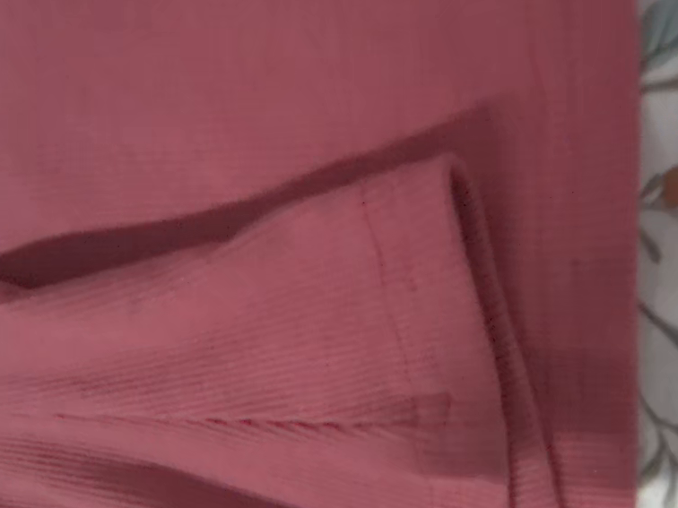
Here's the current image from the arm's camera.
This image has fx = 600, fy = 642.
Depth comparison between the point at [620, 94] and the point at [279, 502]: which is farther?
point at [279, 502]
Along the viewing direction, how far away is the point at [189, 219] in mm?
121
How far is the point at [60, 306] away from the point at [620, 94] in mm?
113
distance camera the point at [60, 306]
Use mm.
132
